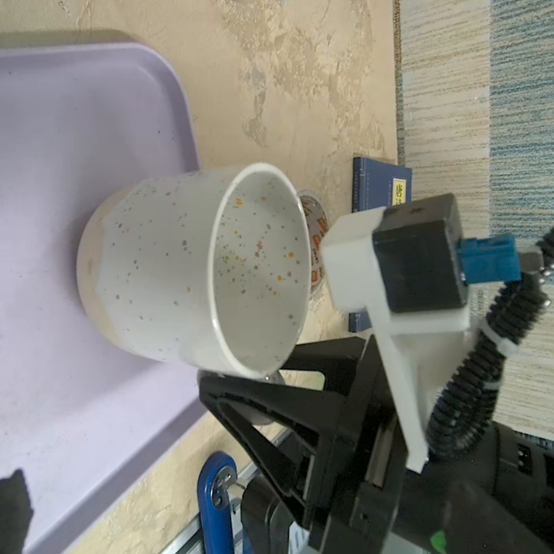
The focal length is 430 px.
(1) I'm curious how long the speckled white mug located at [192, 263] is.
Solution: ~11.8 cm
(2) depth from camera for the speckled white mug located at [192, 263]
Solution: ~17.3 cm
